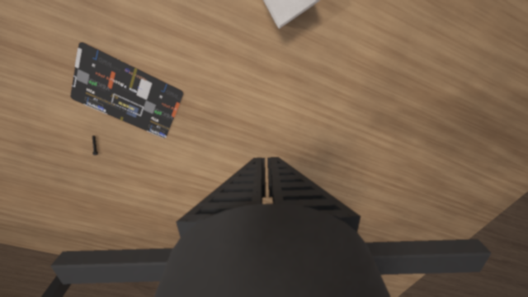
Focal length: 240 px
> Horizontal and vertical move so the jaws point at the card @ x=124, y=91 (millimetres)?
Left: 122 mm / up: 10 mm.
> What tool-frame translation puts the tip on the point at x=522, y=77 (millimetres)?
Right: 228 mm / up: 19 mm / forward: 109 mm.
> How far in the gripper's pointing direction does the card @ x=124, y=91 lie beyond the fingertips (millimetres)?
About 104 mm.
> lateral offset of the bolt @ x=94, y=144 from the gripper fingers (millimetres)?
Left: 165 mm.
> Looking at the gripper, is the point at x=217, y=119 off to its left or its right?
Left.
